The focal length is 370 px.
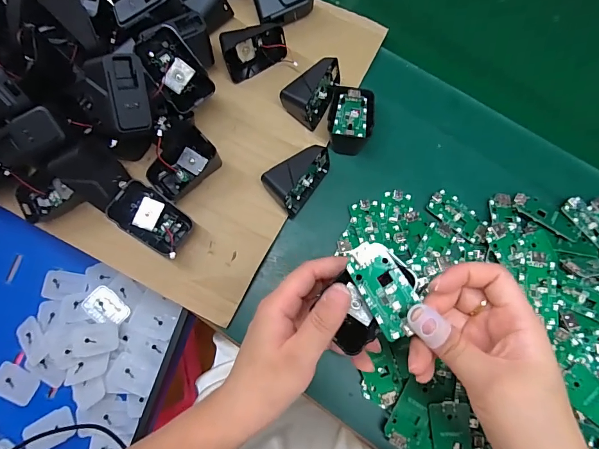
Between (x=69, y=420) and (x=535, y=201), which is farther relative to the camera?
(x=69, y=420)

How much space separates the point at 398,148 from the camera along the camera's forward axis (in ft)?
1.263

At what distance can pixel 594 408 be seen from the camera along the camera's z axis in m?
0.307

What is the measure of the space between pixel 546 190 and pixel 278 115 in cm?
28.7

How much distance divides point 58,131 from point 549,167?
477mm

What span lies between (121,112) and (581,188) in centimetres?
44.3

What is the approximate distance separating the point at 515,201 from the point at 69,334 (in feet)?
2.113

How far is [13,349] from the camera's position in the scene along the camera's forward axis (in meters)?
0.609

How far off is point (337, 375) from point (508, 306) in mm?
167

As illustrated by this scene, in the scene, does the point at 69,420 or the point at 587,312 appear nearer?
the point at 587,312

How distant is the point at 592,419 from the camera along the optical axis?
1.008ft

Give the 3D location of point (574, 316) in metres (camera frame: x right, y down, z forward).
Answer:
(0.236, 0.079, 0.314)

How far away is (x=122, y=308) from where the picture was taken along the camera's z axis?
0.596m

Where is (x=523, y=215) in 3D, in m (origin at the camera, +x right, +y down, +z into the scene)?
(0.219, -0.009, 0.356)

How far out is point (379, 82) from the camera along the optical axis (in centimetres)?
40.3

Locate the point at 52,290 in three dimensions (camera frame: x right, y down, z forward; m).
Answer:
(-0.402, 0.108, 0.623)

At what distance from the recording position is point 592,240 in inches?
13.51

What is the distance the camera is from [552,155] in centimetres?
37.8

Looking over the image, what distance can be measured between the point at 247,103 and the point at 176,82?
78mm

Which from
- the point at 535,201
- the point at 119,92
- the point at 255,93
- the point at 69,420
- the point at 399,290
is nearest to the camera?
the point at 399,290

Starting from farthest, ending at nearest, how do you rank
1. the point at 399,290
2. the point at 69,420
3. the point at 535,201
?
the point at 69,420 > the point at 535,201 > the point at 399,290

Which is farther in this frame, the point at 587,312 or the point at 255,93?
the point at 255,93

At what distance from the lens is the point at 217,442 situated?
0.244 metres
